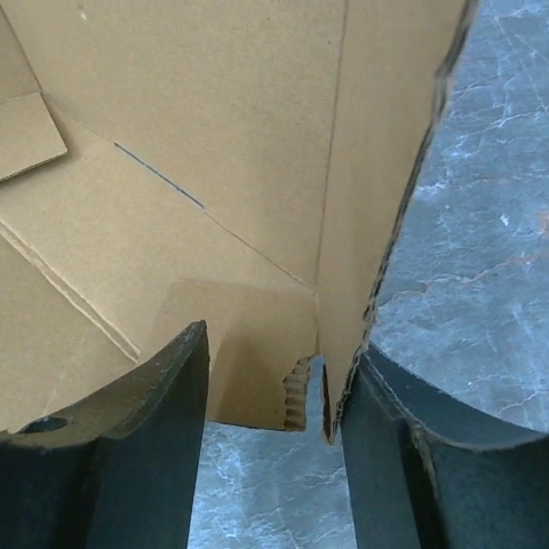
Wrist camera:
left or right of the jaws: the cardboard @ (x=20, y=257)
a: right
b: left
b
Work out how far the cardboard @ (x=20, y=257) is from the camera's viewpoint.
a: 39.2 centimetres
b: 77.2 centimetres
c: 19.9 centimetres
c
